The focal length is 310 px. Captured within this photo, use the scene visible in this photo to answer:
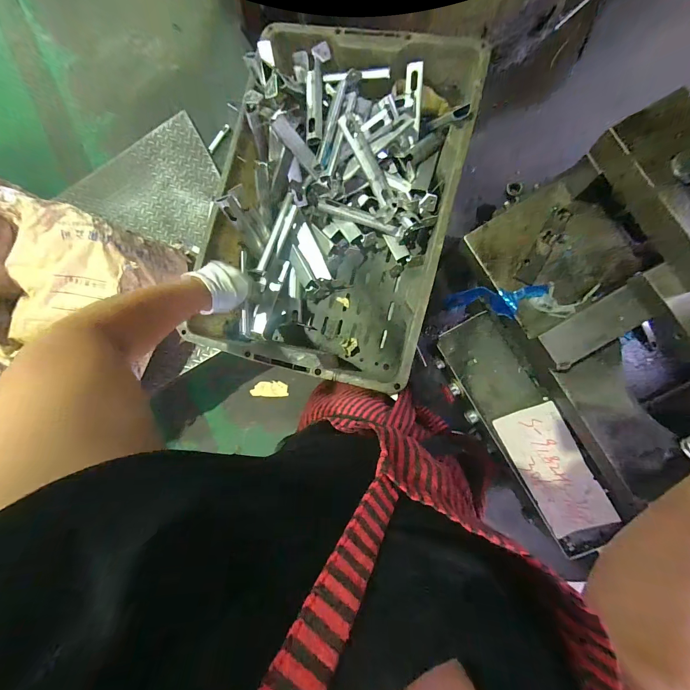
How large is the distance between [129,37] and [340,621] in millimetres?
2416

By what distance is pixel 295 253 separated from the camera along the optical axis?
61.1 centimetres

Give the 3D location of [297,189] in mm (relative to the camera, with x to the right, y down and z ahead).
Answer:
(-99, -322, 639)

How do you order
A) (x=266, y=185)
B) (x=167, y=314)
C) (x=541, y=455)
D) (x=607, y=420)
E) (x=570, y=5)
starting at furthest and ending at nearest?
(x=570, y=5), (x=266, y=185), (x=541, y=455), (x=607, y=420), (x=167, y=314)

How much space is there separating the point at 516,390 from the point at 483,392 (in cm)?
5.2

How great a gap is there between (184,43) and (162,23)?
0.691ft

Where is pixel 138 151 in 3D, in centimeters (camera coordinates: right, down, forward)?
(-77.4, -72.7, 116.3)

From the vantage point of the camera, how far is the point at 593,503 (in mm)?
471

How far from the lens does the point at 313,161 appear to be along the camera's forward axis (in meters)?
0.555

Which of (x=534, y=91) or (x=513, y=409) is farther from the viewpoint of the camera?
(x=534, y=91)

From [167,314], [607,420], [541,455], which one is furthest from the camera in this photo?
[541,455]

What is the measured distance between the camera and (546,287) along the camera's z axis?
1.401 feet

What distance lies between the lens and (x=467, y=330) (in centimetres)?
53.1

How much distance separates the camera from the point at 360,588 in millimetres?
141

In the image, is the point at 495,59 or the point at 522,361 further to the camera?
the point at 495,59

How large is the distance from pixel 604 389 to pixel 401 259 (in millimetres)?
379

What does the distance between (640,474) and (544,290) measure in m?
0.265

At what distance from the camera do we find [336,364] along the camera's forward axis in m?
0.590

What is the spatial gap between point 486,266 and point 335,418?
303mm

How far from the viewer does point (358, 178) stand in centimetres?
59.9

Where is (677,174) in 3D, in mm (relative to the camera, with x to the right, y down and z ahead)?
(344, -177, 321)

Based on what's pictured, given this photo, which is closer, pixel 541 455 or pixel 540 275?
pixel 540 275

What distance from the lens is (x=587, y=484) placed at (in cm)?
47.0
